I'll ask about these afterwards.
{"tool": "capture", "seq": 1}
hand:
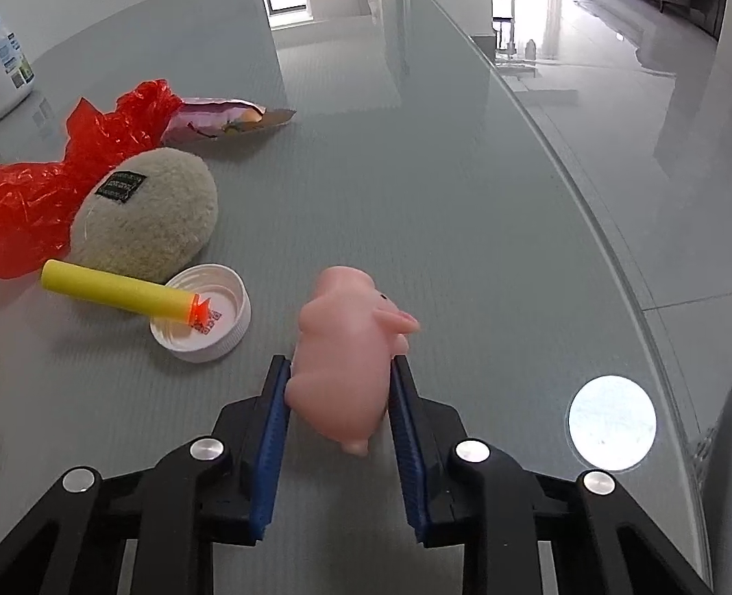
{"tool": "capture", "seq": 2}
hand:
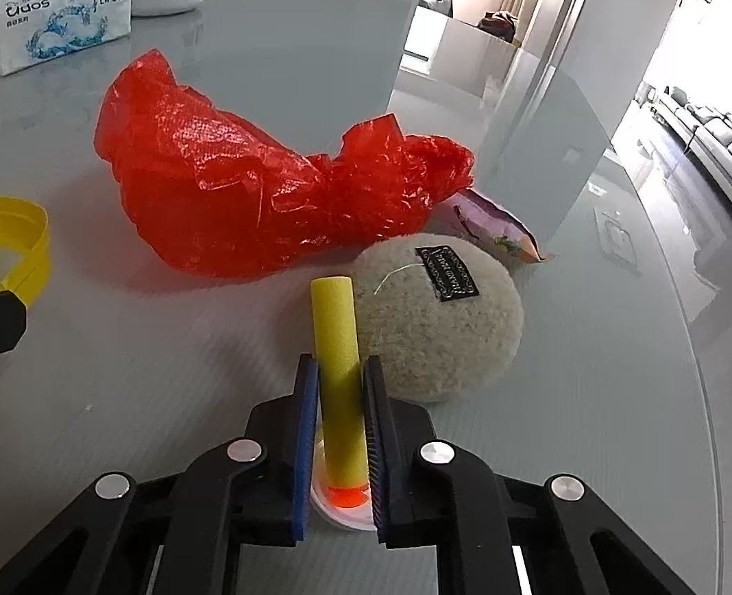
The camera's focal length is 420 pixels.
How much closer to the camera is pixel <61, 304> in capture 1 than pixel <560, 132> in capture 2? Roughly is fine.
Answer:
25 centimetres
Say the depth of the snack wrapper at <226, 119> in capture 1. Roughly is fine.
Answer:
Around 22 centimetres
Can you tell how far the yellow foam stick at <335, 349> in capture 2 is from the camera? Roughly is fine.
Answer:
Around 12 centimetres
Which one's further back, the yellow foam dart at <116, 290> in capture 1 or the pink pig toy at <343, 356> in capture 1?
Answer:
The yellow foam dart
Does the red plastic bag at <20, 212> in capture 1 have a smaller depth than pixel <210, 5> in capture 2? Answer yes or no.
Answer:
Yes
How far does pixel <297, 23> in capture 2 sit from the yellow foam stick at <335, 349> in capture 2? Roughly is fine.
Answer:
Around 53 centimetres
